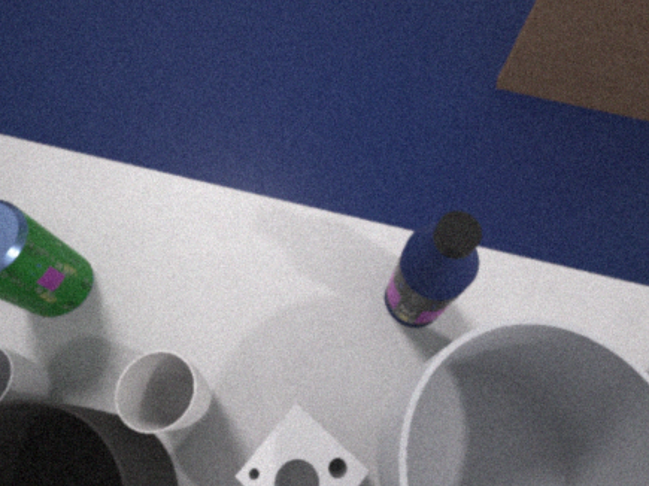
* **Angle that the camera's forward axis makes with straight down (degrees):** 22°
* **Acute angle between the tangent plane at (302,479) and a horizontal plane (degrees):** 0°
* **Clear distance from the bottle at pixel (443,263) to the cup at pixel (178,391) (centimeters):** 17 cm
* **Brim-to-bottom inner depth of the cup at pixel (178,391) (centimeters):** 8 cm
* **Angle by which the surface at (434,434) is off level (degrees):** 0°
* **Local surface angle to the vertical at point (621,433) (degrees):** 1°
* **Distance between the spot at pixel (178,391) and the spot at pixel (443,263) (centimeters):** 26 cm
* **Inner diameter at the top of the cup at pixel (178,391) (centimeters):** 5 cm
